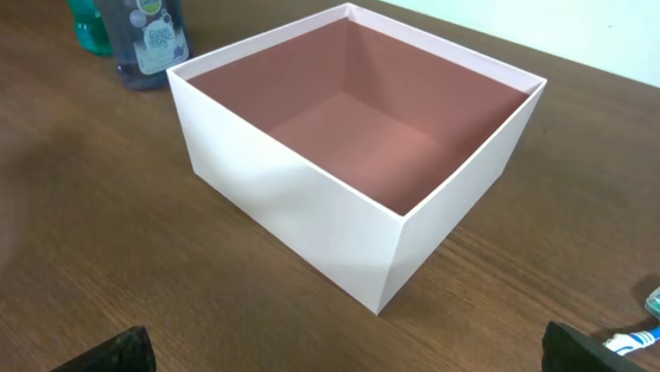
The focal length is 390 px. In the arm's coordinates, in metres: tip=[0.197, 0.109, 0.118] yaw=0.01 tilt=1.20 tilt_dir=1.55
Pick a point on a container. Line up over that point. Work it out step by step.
Container: at (354, 120)
Going straight down, the gripper lands: below the image
Offset right in the image ≈ 0.023 m
Offset up in the image ≈ 0.292 m
Image right, in the arm's axes = (cos(yaw), sin(yaw)) = (cos(0.01), sin(0.01)) = (1.000, 0.010)
Image up, in the arm's axes = (-sin(yaw), cos(yaw)) = (-0.010, 1.000)
Move = offset right · image right + offset up · image up = 0.023 · (1.000, 0.010) + 0.292 · (-0.010, 1.000) = (0.020, 0.292) m
New position = tip + move = (0.197, 0.109) + (0.020, 0.292) = (0.217, 0.401) m
Length of the move = √(0.020² + 0.292²) = 0.293 m
Already lined up (within 0.02 m)? 0.293 ≥ 0.02, so no
